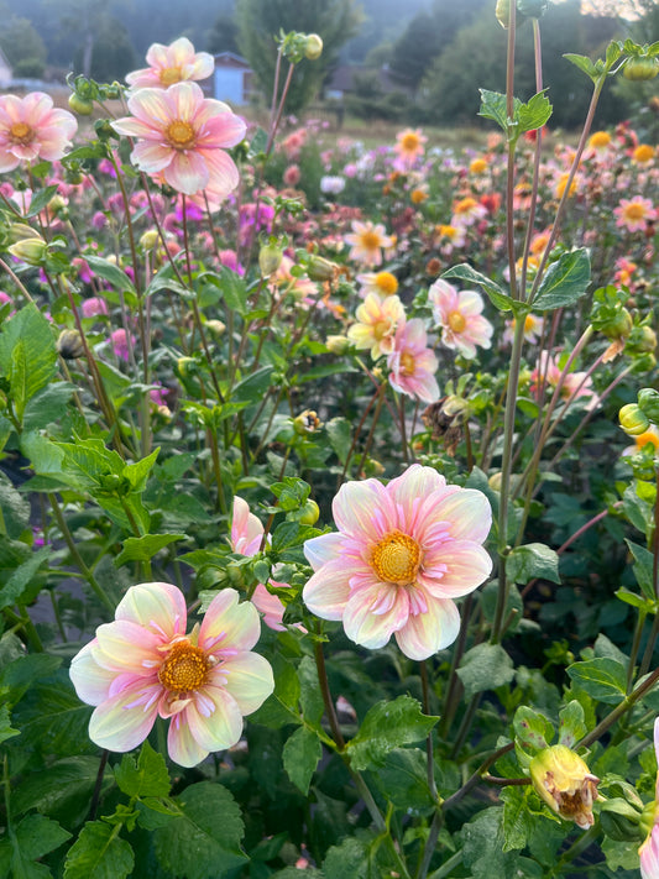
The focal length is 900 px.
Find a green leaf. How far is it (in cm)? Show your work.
Pixel: (388, 731)
Opposite edges: (350, 758), (420, 707)
Span in the image = √((420 - 350)² + (758 - 707)²) = 87 px
Actual span ≈ 4.8 cm
Distance = focal length × actual span / span in the image = 900 × 4.8 / 87 = 49.7 cm
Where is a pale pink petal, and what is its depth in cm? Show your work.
Pixel: (125, 718)
Opposite edges: (95, 743), (161, 687)
Span in the image = √((161 - 95)² + (743 - 687)²) = 87 px
Actual span ≈ 4.3 cm
Distance = focal length × actual span / span in the image = 900 × 4.3 / 87 = 44.5 cm
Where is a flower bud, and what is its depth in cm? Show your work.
Pixel: (565, 784)
Opposite edges: (543, 748), (591, 823)
Span in the image = √((591 - 543)² + (823 - 748)²) = 89 px
Actual span ≈ 4.1 cm
Distance = focal length × actual span / span in the image = 900 × 4.1 / 89 = 41.5 cm
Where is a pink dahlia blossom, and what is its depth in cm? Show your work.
Pixel: (173, 671)
Opposite edges: (74, 686), (265, 659)
Span in the image = √((265 - 74)² + (686 - 659)²) = 193 px
Actual span ≈ 9.6 cm
Distance = focal length × actual span / span in the image = 900 × 9.6 / 193 = 44.8 cm
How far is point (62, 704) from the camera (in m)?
0.567
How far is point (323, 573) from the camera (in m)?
0.445
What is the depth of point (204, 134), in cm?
66.4
